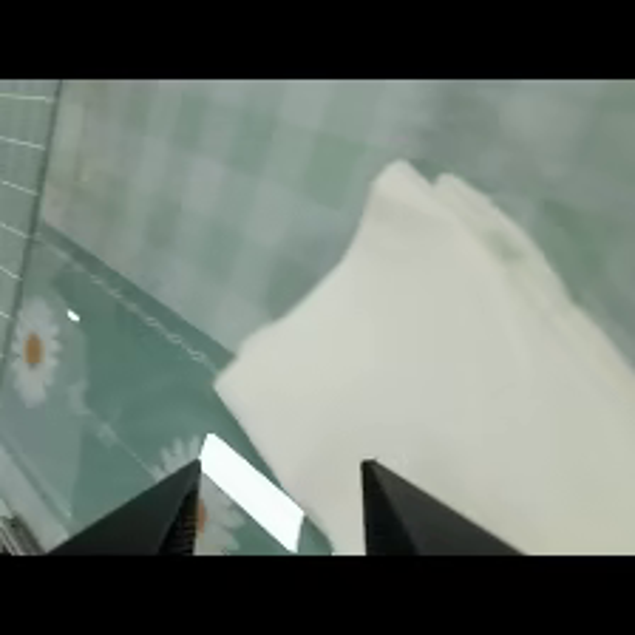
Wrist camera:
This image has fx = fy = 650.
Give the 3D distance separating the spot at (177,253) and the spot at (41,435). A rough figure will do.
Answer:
32 cm
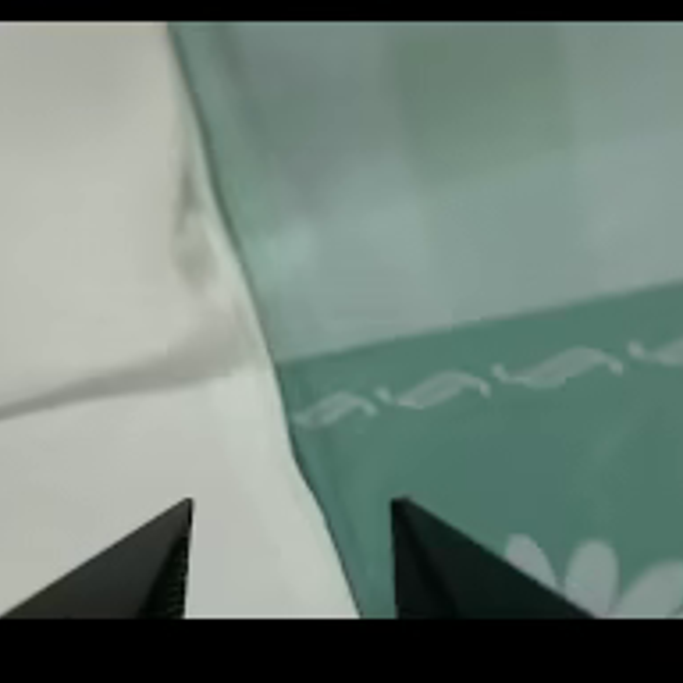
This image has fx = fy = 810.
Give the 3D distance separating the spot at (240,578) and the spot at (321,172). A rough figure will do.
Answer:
17 cm
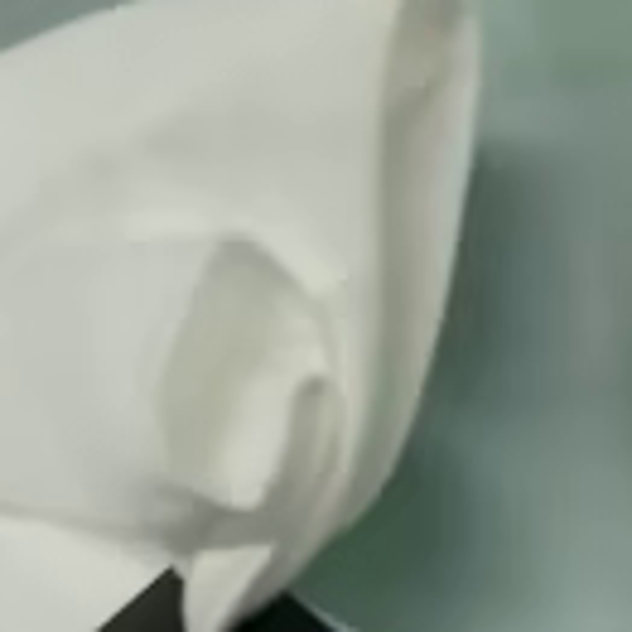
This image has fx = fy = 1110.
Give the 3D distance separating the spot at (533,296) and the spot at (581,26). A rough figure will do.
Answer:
4 cm
